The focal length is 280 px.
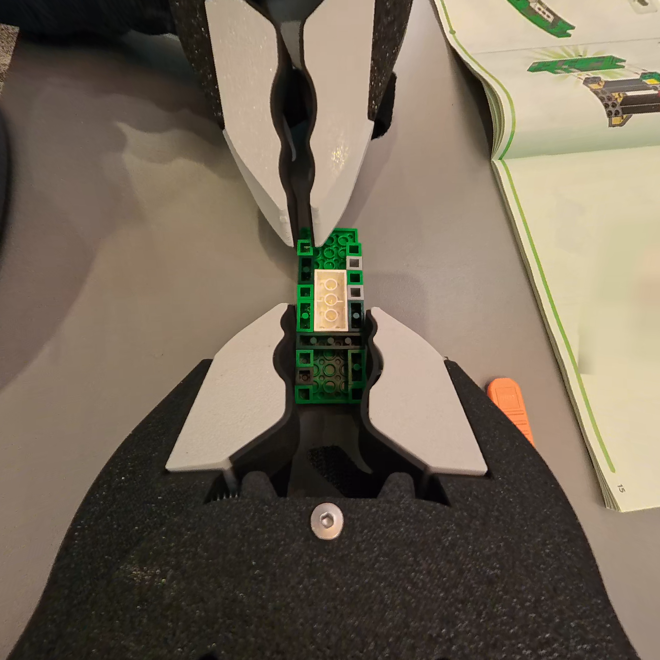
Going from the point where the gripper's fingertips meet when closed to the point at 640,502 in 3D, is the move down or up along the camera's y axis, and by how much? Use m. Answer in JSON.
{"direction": "down", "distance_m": 0.086}

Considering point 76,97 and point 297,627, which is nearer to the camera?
point 297,627

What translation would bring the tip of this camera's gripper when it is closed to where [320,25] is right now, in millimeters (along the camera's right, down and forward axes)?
(-4, -104, -40)

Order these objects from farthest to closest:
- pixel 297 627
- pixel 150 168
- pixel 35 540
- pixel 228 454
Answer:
pixel 150 168 → pixel 35 540 → pixel 228 454 → pixel 297 627

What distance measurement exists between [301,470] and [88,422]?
106 millimetres

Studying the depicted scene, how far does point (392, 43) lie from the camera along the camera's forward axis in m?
0.103

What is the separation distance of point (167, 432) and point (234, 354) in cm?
3.2

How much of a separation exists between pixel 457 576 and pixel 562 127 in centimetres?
23.6

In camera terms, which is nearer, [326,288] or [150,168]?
[326,288]

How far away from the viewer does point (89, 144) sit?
0.180m

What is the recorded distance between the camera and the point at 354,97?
4.30 inches

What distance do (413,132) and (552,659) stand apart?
0.758 ft

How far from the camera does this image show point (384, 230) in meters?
0.165

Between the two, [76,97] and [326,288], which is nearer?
[326,288]

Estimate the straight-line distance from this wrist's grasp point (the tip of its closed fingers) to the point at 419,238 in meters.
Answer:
0.072

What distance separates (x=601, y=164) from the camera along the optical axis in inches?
6.93

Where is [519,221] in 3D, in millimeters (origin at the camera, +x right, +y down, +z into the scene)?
(113, -65, 164)

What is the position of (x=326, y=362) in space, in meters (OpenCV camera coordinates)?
(-0.002, 0.015, 0.132)

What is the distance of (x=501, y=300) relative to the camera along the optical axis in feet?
0.502

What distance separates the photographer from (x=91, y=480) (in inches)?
5.03

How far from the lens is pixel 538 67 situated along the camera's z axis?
7.14 inches

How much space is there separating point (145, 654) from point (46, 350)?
0.546 ft

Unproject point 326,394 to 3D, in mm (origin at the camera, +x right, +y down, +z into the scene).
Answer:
(-2, 30, 130)

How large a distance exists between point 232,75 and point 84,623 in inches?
6.31

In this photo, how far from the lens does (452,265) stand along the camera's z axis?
15.9cm

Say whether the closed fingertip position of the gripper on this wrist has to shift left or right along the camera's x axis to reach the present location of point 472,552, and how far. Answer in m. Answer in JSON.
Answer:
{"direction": "right", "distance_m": 0.023}

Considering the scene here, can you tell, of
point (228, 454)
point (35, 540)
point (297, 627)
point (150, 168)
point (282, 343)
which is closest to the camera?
point (297, 627)
